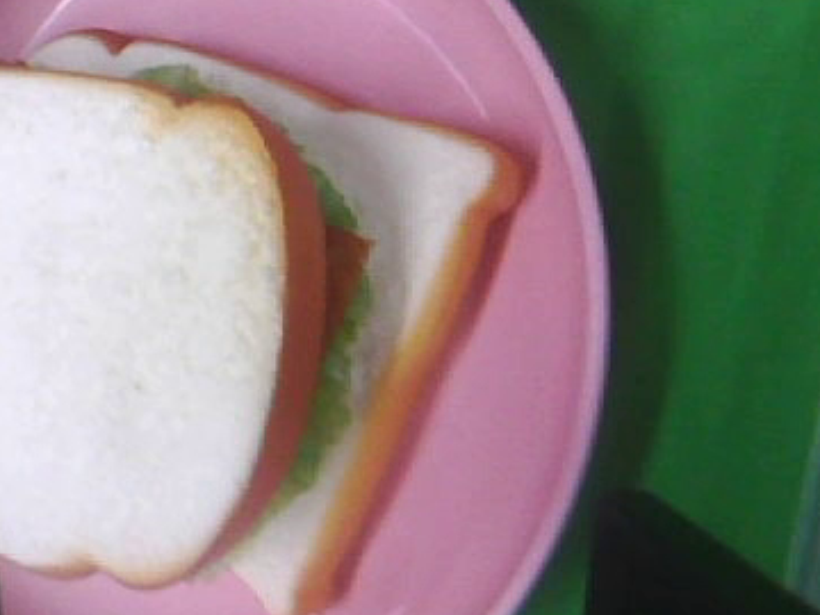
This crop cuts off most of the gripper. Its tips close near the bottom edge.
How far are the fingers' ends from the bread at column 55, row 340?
12.5 centimetres

